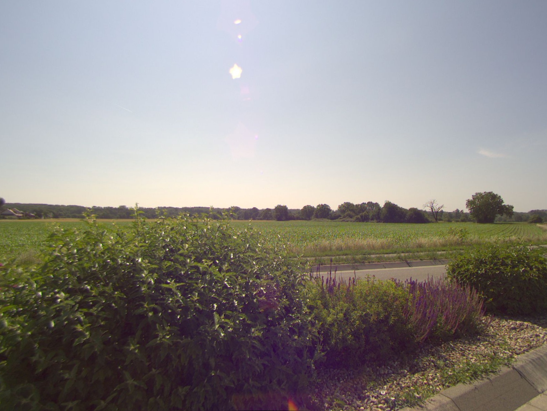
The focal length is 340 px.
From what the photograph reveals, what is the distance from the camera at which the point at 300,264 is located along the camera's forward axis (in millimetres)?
9791

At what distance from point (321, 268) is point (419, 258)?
3.87m

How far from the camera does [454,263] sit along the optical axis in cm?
567

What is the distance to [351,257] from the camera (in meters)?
10.8

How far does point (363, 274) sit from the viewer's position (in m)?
8.92

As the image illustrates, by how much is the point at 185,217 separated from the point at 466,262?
16.5 ft

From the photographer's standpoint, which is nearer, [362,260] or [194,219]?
[194,219]

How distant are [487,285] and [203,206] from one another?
4.68 meters

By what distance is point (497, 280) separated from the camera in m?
5.06

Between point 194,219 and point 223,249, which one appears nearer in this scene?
point 194,219

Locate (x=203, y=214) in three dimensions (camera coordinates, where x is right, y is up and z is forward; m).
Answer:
(-0.54, -0.07, 2.57)

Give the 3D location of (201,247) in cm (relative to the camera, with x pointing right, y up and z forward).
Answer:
(-51, -29, 237)

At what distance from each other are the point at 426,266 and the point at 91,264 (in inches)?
426

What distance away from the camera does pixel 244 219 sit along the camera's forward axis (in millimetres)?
2686

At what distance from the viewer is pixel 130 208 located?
219 cm

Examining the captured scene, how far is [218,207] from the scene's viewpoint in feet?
9.17

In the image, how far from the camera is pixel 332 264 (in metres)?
10.1

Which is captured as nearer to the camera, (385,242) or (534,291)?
(534,291)

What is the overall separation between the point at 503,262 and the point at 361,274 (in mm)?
3841

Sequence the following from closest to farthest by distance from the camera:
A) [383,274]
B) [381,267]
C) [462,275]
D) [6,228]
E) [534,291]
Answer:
[534,291] → [462,275] → [383,274] → [381,267] → [6,228]

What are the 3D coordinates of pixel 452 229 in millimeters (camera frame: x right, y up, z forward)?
(11290, -1482, 21441)

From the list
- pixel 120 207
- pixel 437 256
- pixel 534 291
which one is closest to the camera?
pixel 120 207

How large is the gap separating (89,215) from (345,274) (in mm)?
7600
